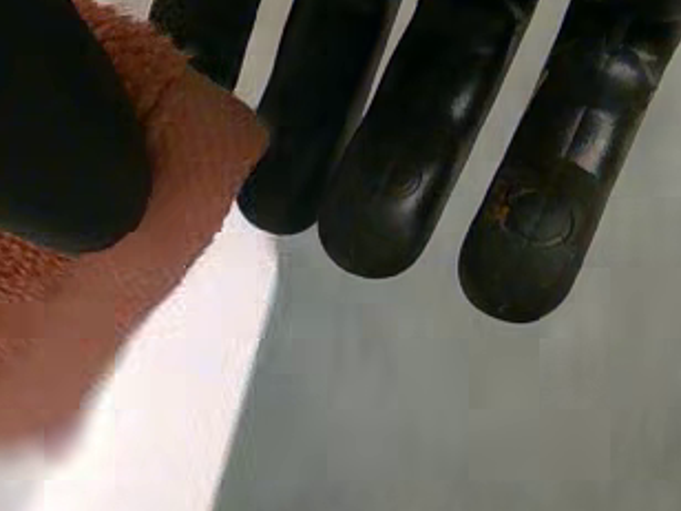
Input: Checking: how far is the spot at (617, 204) from my camera right now? Report lengths in mm.
Output: Approximately 658 millimeters.
Input: Estimate the camera's range to the spot at (392, 341). Report lengths in mm.
Output: That's 719 millimeters.
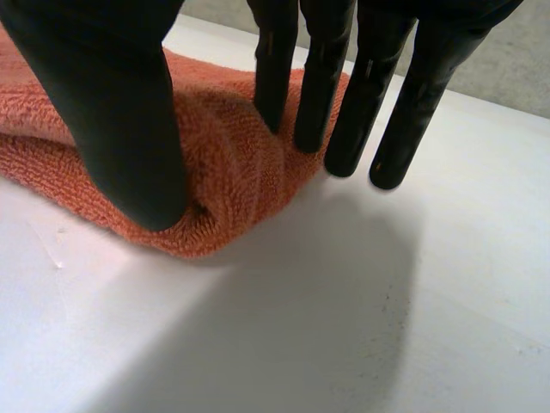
Input: Checking: how far is the spot at (405, 268) from my camera right now? Report lengths in mm.
Output: Approximately 241 millimeters.
Input: Estimate the camera's range to the spot at (285, 258). Report lengths in mm.
Output: That's 232 millimeters.
